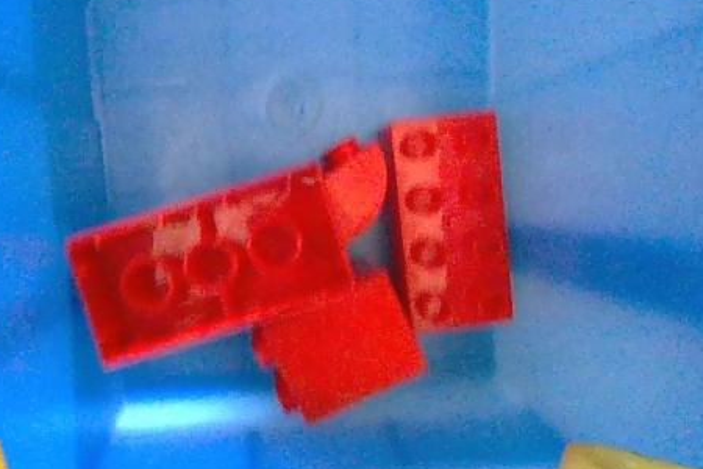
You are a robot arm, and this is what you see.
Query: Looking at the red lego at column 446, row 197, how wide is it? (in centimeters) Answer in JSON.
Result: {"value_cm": 3.3}
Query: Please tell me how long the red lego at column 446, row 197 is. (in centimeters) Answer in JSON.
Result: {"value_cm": 6.2}
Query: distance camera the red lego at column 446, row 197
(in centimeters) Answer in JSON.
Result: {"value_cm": 18.1}
